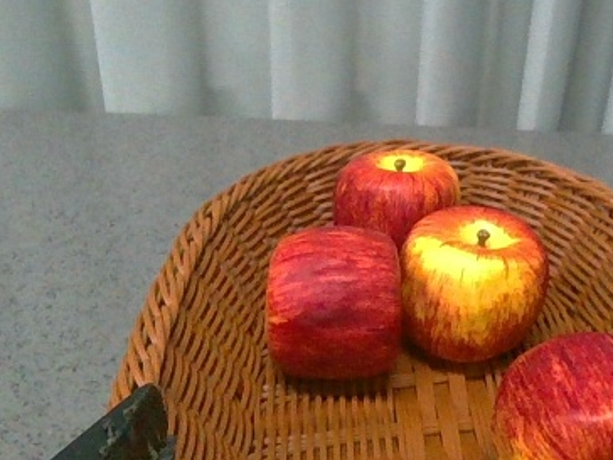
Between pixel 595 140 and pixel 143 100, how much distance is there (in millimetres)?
441

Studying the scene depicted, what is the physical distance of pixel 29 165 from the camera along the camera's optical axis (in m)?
0.58

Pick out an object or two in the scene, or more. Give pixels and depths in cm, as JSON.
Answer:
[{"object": "apple basket", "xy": [223, 324], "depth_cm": 31.2}]

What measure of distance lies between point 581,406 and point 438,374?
4.81 inches

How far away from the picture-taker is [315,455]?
271 millimetres

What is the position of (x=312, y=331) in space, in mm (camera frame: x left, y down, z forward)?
(-3, 41, 274)

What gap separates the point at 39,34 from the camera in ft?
2.29

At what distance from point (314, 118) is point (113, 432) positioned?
1.997ft

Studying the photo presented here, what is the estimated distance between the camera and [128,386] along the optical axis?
23.3 centimetres

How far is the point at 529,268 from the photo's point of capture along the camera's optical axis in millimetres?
287

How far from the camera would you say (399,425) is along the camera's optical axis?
28.5cm

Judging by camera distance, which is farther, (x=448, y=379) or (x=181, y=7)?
(x=181, y=7)

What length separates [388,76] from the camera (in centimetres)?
67.2

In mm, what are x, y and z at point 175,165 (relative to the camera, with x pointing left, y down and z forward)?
(107, -53, 572)

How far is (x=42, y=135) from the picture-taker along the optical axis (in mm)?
643

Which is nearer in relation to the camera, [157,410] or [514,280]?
[157,410]

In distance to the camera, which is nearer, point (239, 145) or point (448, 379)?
point (448, 379)

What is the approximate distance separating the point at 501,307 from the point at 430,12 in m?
0.40
